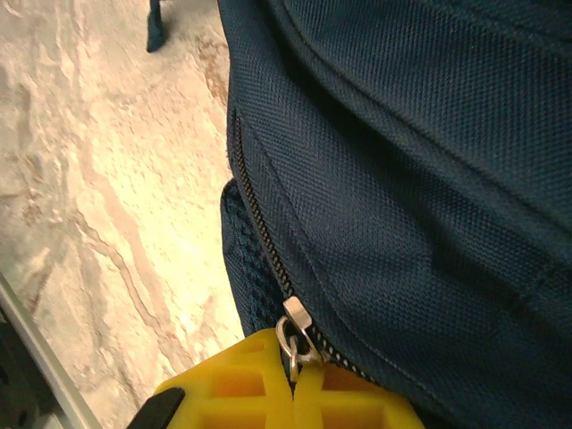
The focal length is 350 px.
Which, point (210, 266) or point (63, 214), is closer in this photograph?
point (210, 266)

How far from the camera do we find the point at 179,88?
20.6 cm

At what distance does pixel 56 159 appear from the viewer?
251mm

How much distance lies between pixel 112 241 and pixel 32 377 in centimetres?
10.9

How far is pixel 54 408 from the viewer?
218mm

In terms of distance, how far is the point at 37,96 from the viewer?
0.898 ft

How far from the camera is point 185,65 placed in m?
0.206

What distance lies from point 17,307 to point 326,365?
10.67 inches

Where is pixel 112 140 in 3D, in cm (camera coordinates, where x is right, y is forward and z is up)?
(-11.4, 22.7, 4.9)

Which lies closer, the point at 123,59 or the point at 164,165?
the point at 164,165

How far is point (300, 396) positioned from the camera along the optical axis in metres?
0.060

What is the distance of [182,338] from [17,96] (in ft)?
0.847

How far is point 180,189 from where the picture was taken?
195 millimetres

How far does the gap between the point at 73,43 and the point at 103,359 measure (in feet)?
0.751

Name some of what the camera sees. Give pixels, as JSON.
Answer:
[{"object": "closed zipper", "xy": [260, 224]}]

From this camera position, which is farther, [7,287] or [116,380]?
[7,287]

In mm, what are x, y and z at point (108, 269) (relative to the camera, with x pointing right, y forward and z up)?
(-109, 212, -33)

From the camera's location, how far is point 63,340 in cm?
22.2
